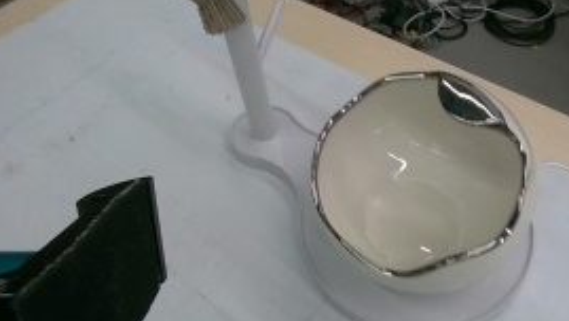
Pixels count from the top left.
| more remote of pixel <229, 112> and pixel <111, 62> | pixel <111, 62> |
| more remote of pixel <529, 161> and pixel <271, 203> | pixel <271, 203> |
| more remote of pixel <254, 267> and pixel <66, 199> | pixel <66, 199> |
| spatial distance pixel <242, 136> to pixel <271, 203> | 2.6 inches |
